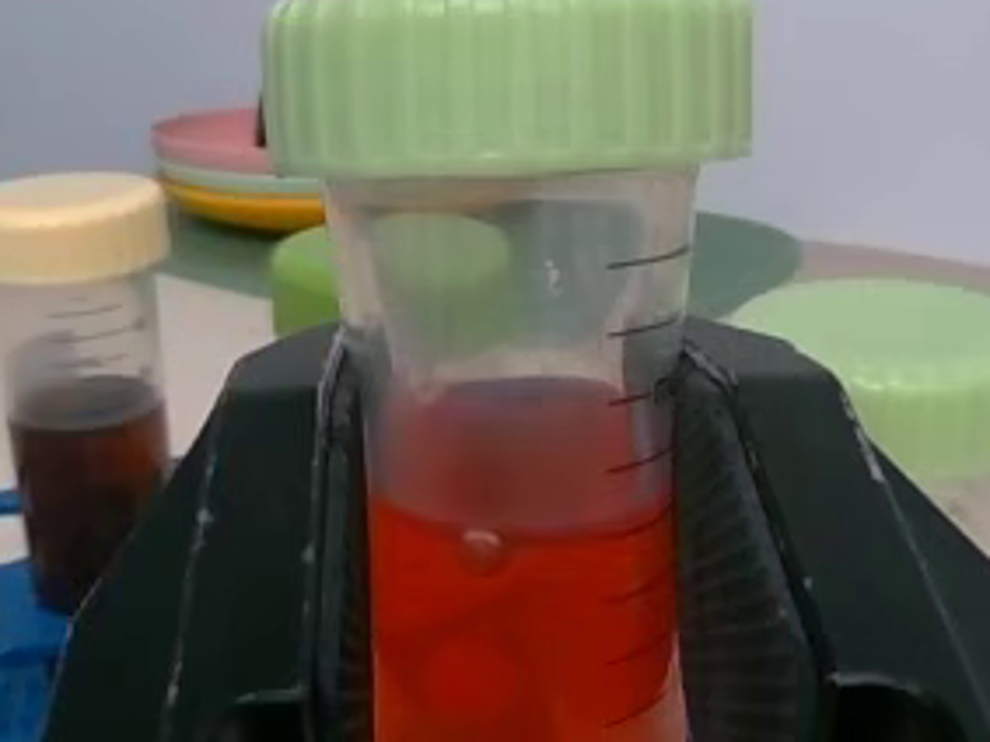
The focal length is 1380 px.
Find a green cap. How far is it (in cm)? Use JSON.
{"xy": [568, 71], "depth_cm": 7.9}
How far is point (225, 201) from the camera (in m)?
0.623
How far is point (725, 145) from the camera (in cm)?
8.5
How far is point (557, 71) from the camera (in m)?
0.079
